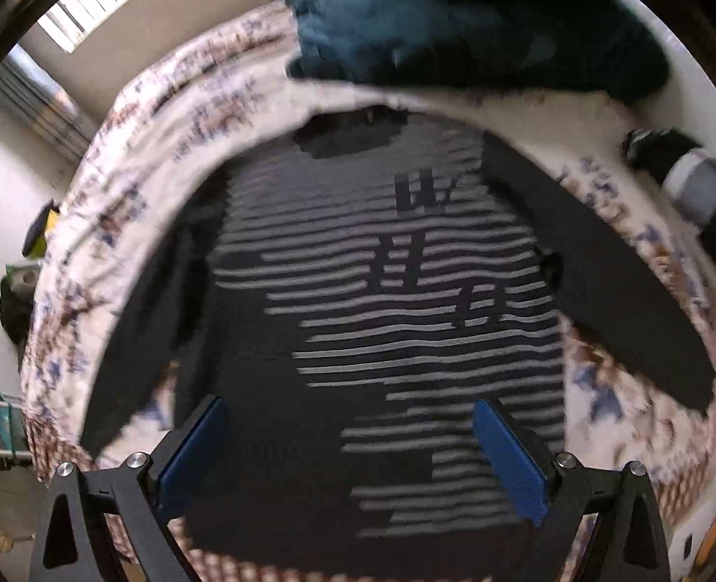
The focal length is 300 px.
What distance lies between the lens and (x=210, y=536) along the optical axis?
264 millimetres

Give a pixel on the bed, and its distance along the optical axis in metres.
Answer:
[120, 185], 0.491 metres

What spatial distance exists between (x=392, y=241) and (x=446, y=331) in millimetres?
130

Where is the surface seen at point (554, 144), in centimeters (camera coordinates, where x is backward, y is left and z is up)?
(-37.7, -33.3, 25.4)

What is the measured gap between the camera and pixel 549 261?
321mm

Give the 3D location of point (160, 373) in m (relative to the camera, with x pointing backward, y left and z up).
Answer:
(-0.351, 0.289, -0.116)

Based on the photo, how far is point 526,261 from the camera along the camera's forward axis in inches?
12.92

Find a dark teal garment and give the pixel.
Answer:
(468, 35)

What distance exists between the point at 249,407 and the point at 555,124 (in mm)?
673

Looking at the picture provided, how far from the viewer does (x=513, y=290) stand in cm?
32.2

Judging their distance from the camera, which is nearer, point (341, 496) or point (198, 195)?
point (341, 496)

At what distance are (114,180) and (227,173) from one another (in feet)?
1.264

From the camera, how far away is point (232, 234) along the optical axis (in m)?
0.408

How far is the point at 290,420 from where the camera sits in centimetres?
31.7

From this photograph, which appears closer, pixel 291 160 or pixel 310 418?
pixel 310 418

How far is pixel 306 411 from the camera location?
1.046 ft

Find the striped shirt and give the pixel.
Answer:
[395,320]

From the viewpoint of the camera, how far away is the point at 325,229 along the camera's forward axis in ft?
1.278

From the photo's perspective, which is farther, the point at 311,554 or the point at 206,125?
the point at 206,125

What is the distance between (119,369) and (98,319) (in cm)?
11.7
